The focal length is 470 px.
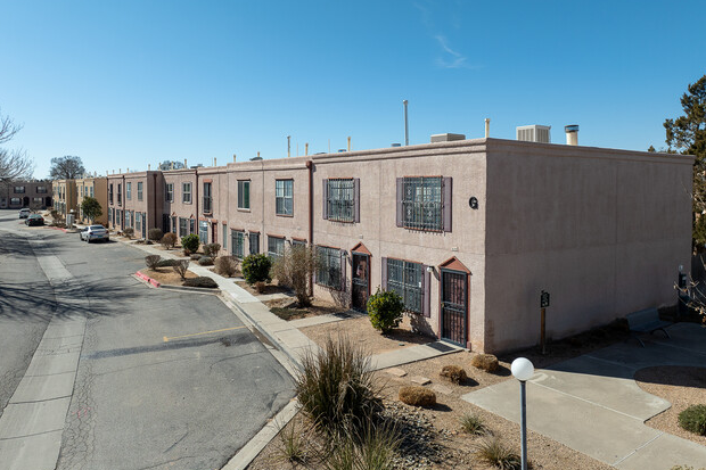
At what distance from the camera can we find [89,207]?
53.3 meters

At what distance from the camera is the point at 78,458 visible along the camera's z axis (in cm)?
803

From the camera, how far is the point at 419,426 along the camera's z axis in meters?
8.78

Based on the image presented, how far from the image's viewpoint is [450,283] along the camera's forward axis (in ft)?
46.3

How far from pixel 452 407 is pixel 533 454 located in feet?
6.90

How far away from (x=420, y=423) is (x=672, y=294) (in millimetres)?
15413

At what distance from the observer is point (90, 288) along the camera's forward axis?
2320 cm

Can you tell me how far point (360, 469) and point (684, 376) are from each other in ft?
31.8

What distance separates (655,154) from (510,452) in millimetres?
14248

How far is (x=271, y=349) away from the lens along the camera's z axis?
553 inches

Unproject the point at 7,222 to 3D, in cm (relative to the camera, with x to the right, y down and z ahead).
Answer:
(-5099, -184, 6984)

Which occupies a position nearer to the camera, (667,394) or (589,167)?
(667,394)

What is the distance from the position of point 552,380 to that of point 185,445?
8528 mm

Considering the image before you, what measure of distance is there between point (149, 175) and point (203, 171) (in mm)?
11617

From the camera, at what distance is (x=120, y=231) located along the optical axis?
50.5 m

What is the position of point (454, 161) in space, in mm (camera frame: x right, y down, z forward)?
(3012, -2186, 13838)

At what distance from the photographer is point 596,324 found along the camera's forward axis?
15661 millimetres

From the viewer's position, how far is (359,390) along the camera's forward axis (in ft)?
27.9

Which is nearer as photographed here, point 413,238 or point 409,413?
point 409,413

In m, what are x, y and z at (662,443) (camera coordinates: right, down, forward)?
(5.59, 3.77, 8.38)

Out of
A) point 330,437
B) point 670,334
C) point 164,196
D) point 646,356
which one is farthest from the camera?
point 164,196

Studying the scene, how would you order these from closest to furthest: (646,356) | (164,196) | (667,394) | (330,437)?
(330,437), (667,394), (646,356), (164,196)
